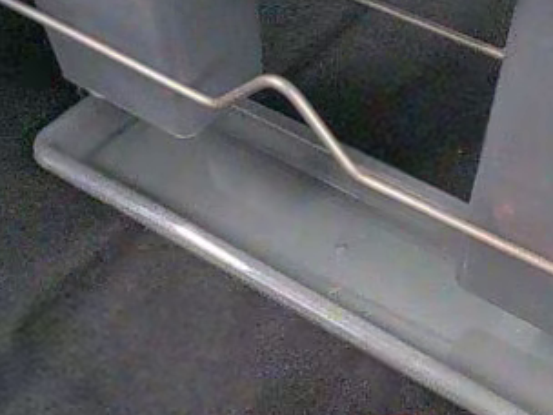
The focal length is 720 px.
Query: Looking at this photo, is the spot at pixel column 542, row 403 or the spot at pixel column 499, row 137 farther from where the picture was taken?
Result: the spot at pixel column 542, row 403
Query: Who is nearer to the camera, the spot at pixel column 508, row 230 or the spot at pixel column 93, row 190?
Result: the spot at pixel column 508, row 230
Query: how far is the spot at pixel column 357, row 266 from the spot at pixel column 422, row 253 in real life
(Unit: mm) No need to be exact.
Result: 23 millimeters
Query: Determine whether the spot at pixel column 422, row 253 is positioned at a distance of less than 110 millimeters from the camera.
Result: no
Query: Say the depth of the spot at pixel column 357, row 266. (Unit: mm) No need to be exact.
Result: 243 millimeters
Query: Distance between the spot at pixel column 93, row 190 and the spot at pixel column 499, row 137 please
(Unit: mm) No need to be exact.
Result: 154 millimeters
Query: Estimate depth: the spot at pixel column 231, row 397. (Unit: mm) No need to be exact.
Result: 223 millimeters
